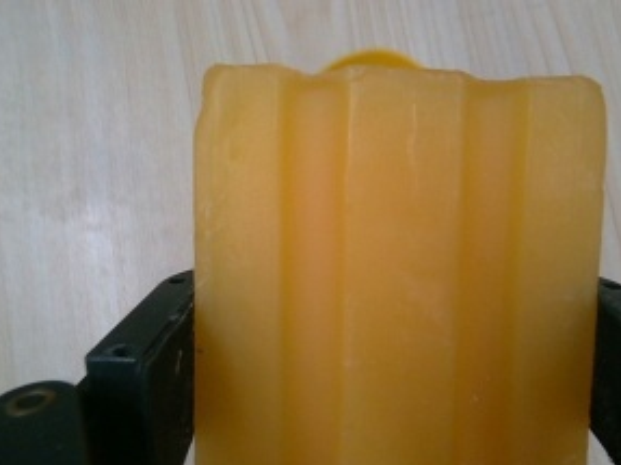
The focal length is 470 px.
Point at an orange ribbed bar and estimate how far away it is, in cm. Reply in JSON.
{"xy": [397, 269], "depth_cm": 7.3}
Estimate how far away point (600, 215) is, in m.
0.07
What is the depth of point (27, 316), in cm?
18.8
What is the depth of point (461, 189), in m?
0.07
